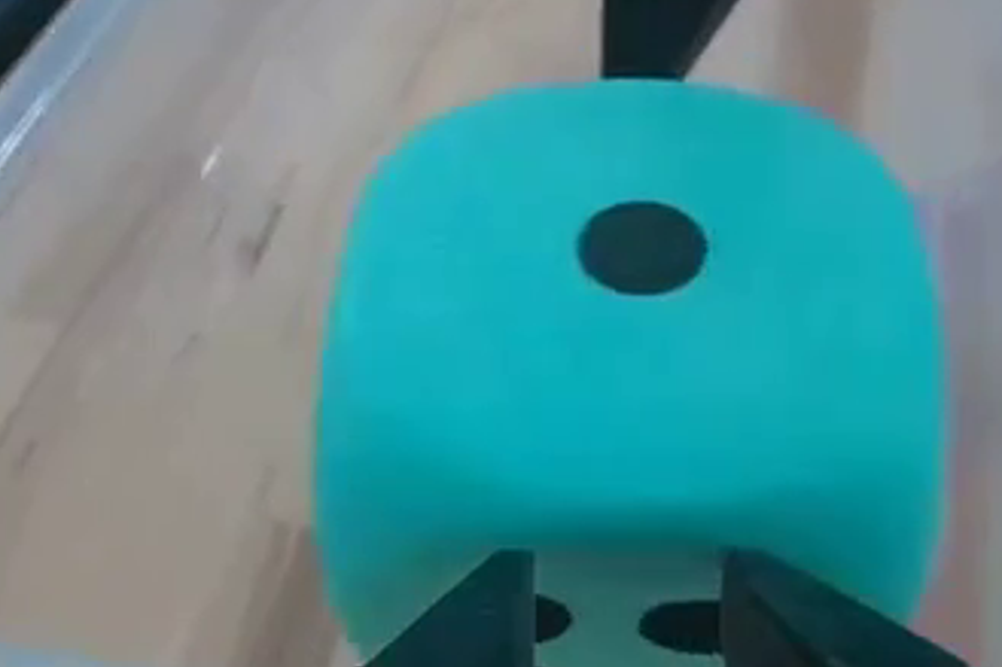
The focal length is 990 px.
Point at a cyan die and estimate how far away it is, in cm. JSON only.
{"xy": [635, 385], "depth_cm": 11.5}
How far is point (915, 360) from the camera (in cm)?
11.7
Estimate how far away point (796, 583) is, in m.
0.095
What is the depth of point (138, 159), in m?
0.386
